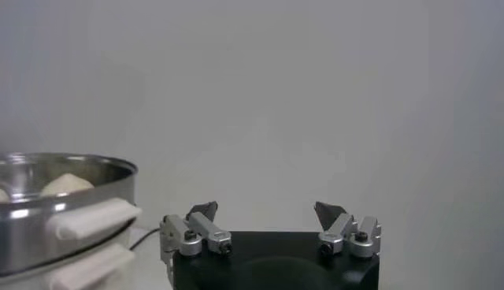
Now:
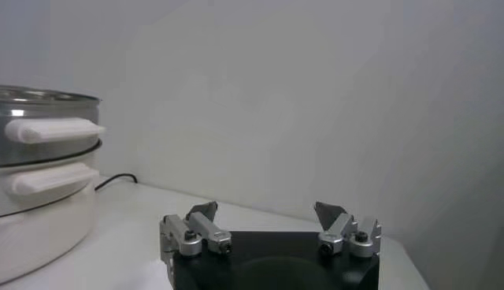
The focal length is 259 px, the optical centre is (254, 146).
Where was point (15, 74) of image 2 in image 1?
[62, 128]
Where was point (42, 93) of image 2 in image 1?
[83, 158]
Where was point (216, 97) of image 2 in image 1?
[251, 149]
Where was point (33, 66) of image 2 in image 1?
[77, 121]
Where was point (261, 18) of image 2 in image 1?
[295, 69]
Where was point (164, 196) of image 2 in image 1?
hidden
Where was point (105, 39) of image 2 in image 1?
[141, 94]
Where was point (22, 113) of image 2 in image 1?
[63, 206]
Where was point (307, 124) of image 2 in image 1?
[350, 178]
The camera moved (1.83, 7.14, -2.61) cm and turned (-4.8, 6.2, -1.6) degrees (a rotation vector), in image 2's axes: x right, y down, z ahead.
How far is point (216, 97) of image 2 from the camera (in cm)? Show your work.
Match in image 1: (251, 149)
Lens distortion: small
Without the rotation = (251, 149) rotated by (4.8, -6.2, 1.6) degrees = (223, 127)
Parallax in y = 127 - 97 = 30 px
Pixels from centre = 127 - 146 = -19 px
Depth = (focal length × move down - pixels from centre × move ahead) / parallax = (259 × 7.14 - (-19) × (-2.61)) / 30 = (1849.26 - 49.59) / 30 = 1799.67 / 30 = 60.0 cm
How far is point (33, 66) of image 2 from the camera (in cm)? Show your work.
Match in image 1: (77, 121)
Lens distortion: small
Without the rotation = (77, 121) rotated by (4.8, -6.2, 1.6) degrees = (31, 90)
Parallax in y = 90 - 66 = 24 px
Pixels from centre = 90 - 146 = -56 px
Depth = (focal length × move down - pixels from centre × move ahead) / parallax = (259 × 7.14 - (-56) × (-2.61)) / 24 = (1849.26 - 146.16) / 24 = 1703.1 / 24 = 71.0 cm
